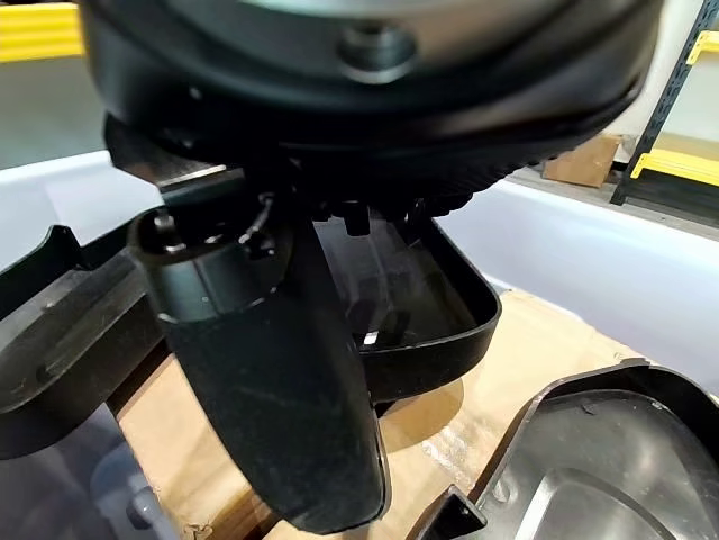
Prompt: Give the 3D distance separating the spot at pixel (299,421) and the spot at pixel (570,381). Answer in centimetres. Digits only.
Response: 16.2

Prompt: Could you figure out which of the spot at pixel (570,381) and the spot at pixel (531,305) is farther away?
Response: spot at pixel (531,305)

Prompt: Measure how far the spot at pixel (127,392) and the spot at pixel (434,431) are from each other. Answer in centimetres. Digits only.
Response: 17.6

Prompt: Is the spot at pixel (299,421) farther from the camera than the spot at pixel (434,431), or is it the other way around?
Response: spot at pixel (434,431)

